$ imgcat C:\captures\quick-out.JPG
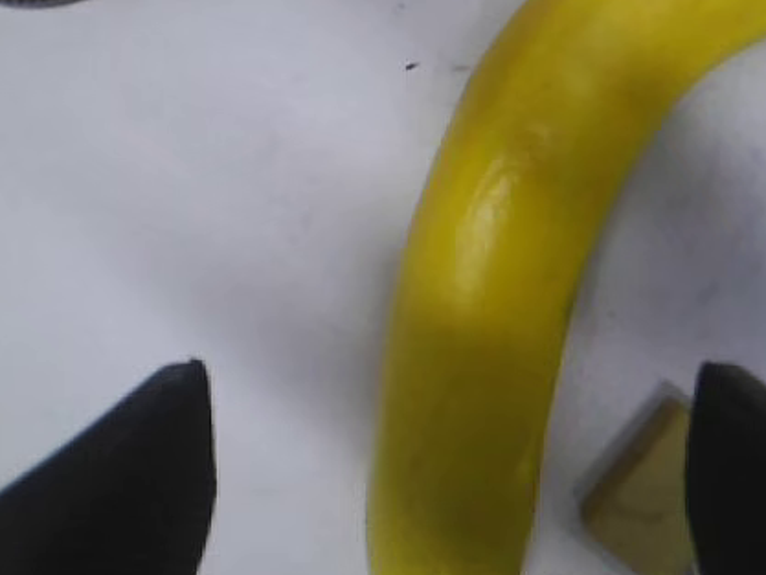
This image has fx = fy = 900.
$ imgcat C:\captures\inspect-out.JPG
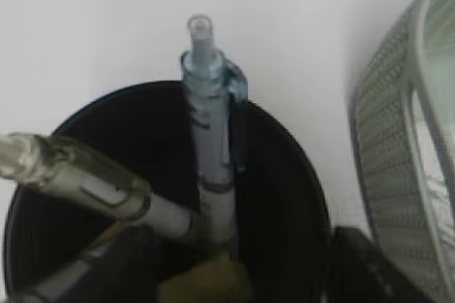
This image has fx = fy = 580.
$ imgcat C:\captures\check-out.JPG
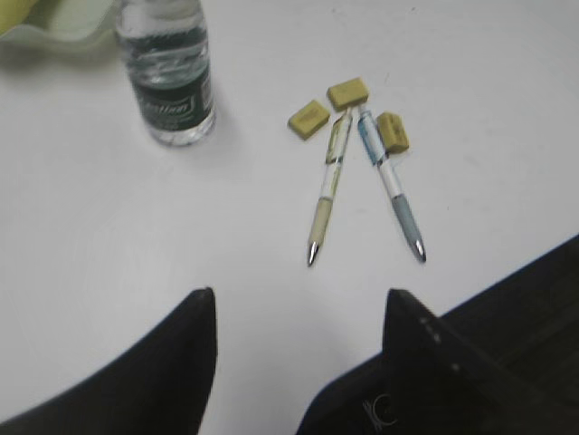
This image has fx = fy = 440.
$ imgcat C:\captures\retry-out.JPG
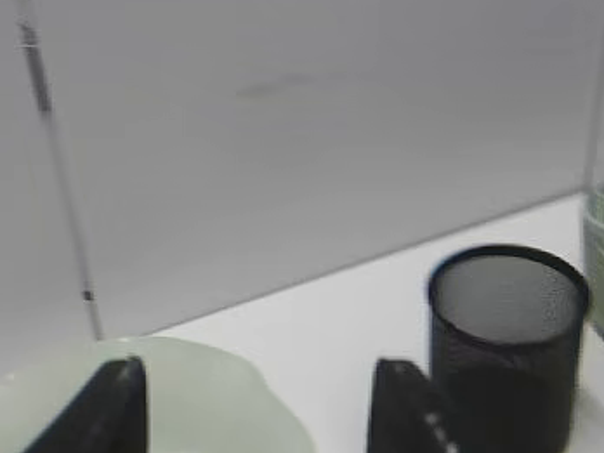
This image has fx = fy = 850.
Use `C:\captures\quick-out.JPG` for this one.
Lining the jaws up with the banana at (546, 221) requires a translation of 19 mm to the right and 9 mm up.
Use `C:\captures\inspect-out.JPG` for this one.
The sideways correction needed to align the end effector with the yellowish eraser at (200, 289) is 12 mm to the left.
